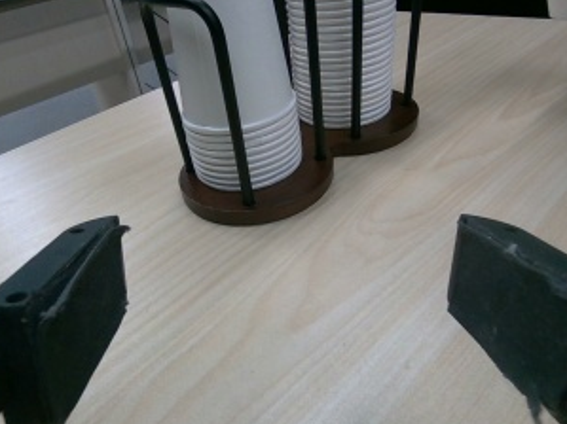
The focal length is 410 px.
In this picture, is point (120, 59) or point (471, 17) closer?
point (471, 17)

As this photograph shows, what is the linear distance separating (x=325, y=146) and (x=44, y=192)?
21.3 centimetres

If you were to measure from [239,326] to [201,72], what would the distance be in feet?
0.436

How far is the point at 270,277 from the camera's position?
213mm

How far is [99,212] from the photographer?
272mm

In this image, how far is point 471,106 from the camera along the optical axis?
0.335 m

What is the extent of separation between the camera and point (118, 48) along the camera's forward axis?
1.315m

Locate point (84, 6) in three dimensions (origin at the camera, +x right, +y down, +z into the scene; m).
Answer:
(-0.607, -0.627, 1.201)

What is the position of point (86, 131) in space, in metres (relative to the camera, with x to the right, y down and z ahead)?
(-0.189, -0.077, 0.380)

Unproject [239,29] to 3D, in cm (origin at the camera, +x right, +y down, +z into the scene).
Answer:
(-2.3, -9.4, 20.8)

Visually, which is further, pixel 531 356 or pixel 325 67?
pixel 325 67

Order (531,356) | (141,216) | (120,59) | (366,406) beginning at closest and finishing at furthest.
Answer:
(531,356) < (366,406) < (141,216) < (120,59)

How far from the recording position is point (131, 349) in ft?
0.607

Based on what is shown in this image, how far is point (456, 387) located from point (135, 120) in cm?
34.5

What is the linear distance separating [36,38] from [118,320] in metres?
1.396

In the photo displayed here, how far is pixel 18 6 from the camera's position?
1.106 m

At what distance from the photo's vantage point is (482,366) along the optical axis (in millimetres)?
166

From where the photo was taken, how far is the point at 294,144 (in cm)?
25.9

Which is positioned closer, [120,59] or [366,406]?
[366,406]

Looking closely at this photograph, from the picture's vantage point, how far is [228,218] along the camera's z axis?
0.804ft

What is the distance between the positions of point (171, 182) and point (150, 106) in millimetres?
155

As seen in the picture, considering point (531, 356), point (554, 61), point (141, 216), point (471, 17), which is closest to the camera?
point (531, 356)
